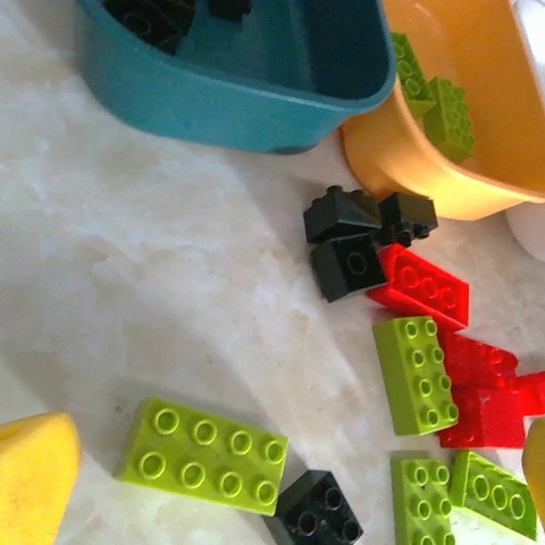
If a line-scan sensor read this frame column by column starting from the left edge, which would it capture first, the long lime green lego at column 183, row 451 or the lime eight-stud brick at column 422, row 505?
the long lime green lego
Between the lime eight-stud brick at column 422, row 505 and the long lime green lego at column 183, row 451, which would max() with key set to pixel x return, the lime eight-stud brick at column 422, row 505 or the long lime green lego at column 183, row 451?
the lime eight-stud brick
Suppose two grippers wait at opposite side edges of the image. Which one, left or right, has the longer reach to the orange-yellow tub at column 468, row 42?
left
